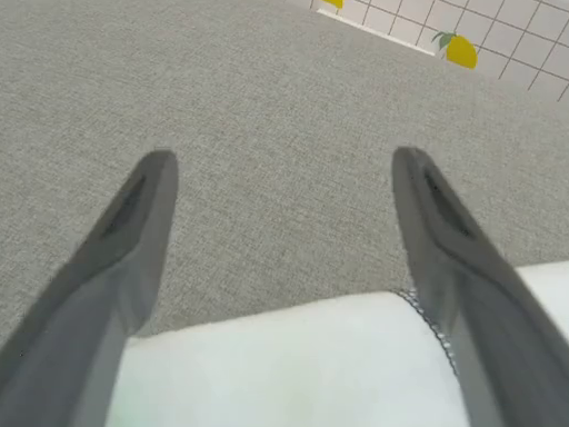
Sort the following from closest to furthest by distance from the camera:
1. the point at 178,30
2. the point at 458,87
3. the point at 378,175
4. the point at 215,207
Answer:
the point at 215,207
the point at 378,175
the point at 178,30
the point at 458,87

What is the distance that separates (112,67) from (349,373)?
8.49 inches

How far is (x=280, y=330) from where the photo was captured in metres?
0.189

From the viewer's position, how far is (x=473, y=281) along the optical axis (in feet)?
0.263

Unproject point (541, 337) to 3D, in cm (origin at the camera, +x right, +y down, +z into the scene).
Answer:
(3.2, 1.5, 7.1)

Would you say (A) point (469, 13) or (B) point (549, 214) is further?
(A) point (469, 13)

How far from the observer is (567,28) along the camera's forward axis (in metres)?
0.805

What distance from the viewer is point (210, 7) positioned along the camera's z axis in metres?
0.384

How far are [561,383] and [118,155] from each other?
0.724 ft

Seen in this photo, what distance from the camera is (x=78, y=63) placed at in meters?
0.300

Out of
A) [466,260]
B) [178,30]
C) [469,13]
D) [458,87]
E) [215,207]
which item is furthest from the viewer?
[469,13]

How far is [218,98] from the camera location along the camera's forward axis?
298mm

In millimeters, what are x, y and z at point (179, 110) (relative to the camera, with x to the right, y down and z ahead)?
(-56, -55, 283)

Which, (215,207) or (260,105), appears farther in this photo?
(260,105)

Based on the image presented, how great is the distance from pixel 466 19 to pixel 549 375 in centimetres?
89.0

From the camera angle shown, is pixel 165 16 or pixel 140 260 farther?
pixel 165 16

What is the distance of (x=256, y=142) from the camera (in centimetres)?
27.5

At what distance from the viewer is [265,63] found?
13.19 inches

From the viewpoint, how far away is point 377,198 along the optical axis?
26.5 centimetres

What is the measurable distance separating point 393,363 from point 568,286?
94 millimetres

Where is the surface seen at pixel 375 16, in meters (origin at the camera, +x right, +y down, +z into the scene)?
(0.155, -0.338, 0.892)

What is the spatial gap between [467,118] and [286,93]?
0.118 m
